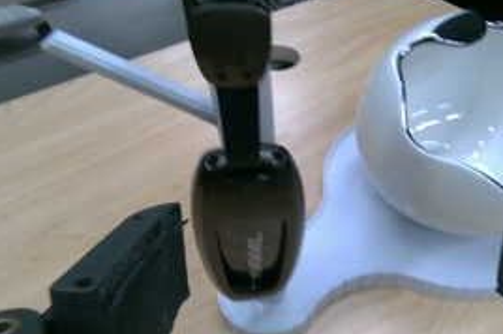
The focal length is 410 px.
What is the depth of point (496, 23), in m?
0.249
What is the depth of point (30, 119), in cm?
34.9
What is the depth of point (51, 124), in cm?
34.5
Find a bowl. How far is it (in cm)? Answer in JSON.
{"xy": [475, 122], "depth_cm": 28.7}
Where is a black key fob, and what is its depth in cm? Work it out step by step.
Location: (248, 207)
Edges: (193, 229), (303, 216)
Size in the image = √((303 - 193)² + (229 - 216)²) = 111 px
Real size ≈ 4.2 cm
Depth = focal length × real size / size in the image = 410 × 4.2 / 111 = 15.5 cm
